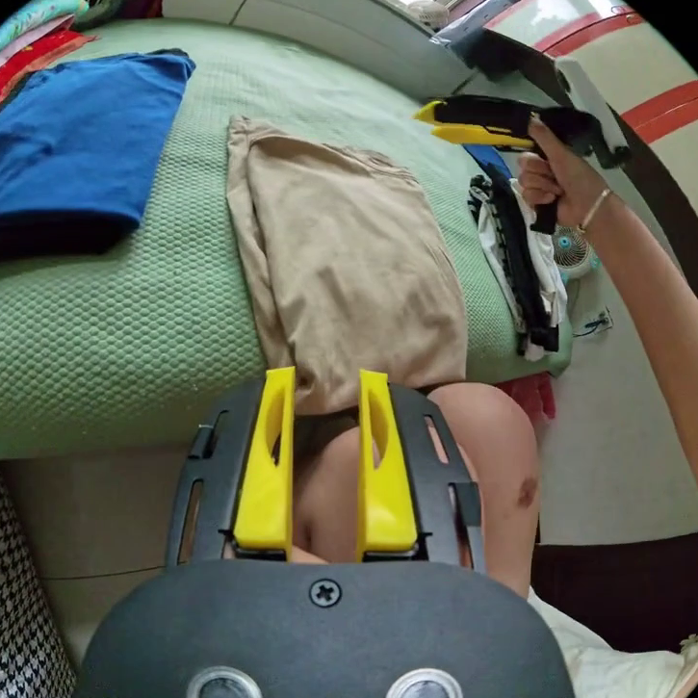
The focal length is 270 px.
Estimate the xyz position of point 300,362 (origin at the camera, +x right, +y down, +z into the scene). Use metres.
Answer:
(-0.040, 0.011, 0.221)

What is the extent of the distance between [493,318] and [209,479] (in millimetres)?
483

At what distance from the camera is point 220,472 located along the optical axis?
7.0 cm

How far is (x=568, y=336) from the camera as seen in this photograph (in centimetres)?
80.3

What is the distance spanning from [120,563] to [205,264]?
0.688 metres

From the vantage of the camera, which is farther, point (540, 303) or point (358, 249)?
point (540, 303)

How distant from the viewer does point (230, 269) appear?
238 mm

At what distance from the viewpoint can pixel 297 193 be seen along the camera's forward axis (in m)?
0.294

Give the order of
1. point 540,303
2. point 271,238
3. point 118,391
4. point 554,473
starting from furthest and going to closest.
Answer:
point 554,473 > point 540,303 > point 271,238 > point 118,391

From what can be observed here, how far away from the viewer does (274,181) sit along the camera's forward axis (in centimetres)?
28.1

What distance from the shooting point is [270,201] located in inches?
10.42

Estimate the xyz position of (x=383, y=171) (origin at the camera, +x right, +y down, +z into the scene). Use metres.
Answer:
(0.065, -0.317, 0.431)

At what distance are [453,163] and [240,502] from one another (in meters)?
1.074

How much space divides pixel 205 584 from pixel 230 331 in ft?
0.693

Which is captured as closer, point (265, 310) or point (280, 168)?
point (265, 310)

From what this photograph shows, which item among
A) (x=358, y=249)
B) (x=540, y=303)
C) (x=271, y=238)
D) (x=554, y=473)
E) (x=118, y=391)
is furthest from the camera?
(x=554, y=473)

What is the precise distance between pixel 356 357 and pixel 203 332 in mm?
141

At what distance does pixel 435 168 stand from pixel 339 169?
0.395 meters

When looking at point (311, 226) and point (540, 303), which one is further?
point (540, 303)

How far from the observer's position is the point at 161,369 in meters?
0.188

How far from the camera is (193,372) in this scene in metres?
0.204

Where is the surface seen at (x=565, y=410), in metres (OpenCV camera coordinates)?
(1.103, 0.268, 1.094)

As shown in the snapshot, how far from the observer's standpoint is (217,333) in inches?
8.54
